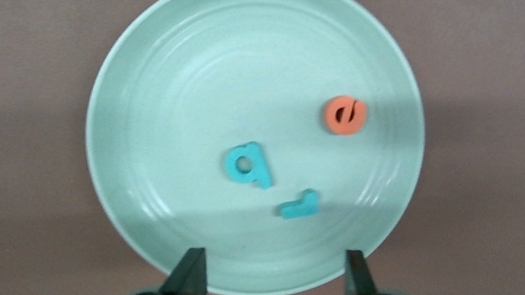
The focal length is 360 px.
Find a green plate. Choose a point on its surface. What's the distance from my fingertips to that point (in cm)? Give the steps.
Where the fingertips would meet: pixel (277, 267), depth ≈ 16.4 cm
Green plate: pixel (167, 77), depth ≈ 21.8 cm
Forward = object depth − fingertip depth = 21.8 − 16.4 = 5.4 cm
Right of the fingertips ≈ -7.0 cm
Down from the fingertips ≈ -9.5 cm
Straight-line distance = √(forward² + right² + down²) = √(5.4² + (-7.0)² + (-9.5)²) = 13.0 cm
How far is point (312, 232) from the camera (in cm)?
25.1
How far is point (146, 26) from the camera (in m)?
0.198
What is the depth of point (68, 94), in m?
0.220
